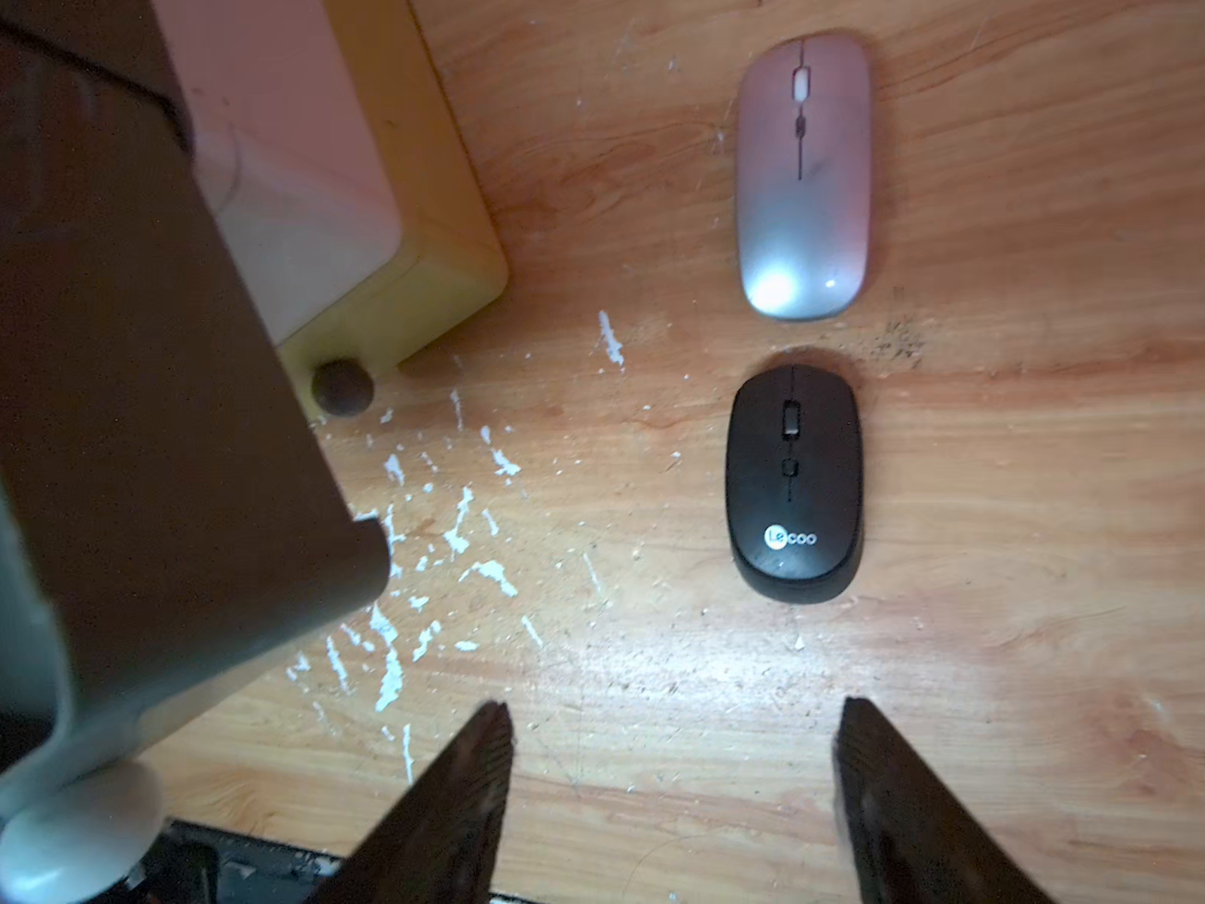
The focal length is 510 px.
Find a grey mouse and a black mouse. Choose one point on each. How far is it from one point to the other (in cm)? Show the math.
Grey mouse: at (806, 96), depth ≈ 20.8 cm
Black mouse: at (795, 444), depth ≈ 21.4 cm
Difference across the image ≈ 13.3 cm
Depth difference = 21.4 - 20.8 = 0.6 cm
Total distance = √(difference across the image² + depth difference²) = √(13.3² + 0.6²) = 13.3 cm
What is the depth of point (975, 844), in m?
0.06
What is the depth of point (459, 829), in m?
0.07
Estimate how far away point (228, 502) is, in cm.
10.7
